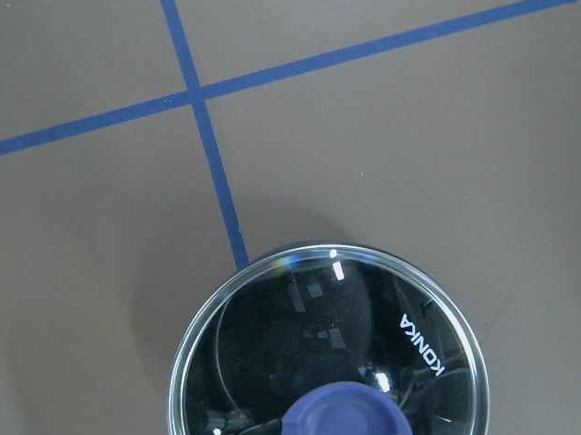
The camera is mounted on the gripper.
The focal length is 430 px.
[INFO] the spot at pixel <111, 167> distance from viewpoint: 316 mm
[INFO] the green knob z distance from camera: Not visible
[INFO] which farther the spot at pixel <130, 295> vs the knob: The spot at pixel <130, 295>
